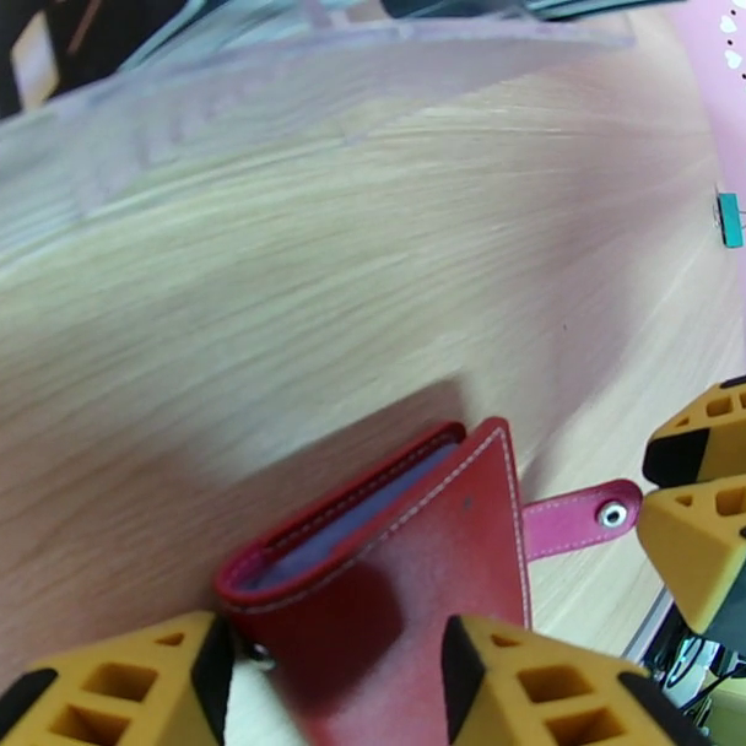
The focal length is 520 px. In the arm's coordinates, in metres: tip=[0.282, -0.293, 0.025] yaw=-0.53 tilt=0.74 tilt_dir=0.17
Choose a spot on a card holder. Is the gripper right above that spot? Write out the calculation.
Card holder: pixel (347, 592)
Spot straight below the gripper: (337, 635)
Error right in the image ≈ 0.003 m
Error up in the image ≈ 0.009 m
Image right, in the arm's axes = (cos(yaw), sin(yaw)) = (cos(-0.53), sin(-0.53)) = (0.863, -0.506)
Image up, in the arm's axes = (-sin(yaw), cos(yaw)) = (0.506, 0.863)
Move = error right * image right + error up * image up = 0.003 * (0.863, -0.506) + 0.009 * (0.506, 0.863) = (0.007, 0.006) m
Goal = tip + move = (0.282, -0.293) + (0.007, 0.006) = (0.289, -0.287) m
Length of the move = sqrt(0.007^2 + 0.006^2) = 0.009 m
Lined up (within 0.02 m)? 0.009 < 0.02, so yes
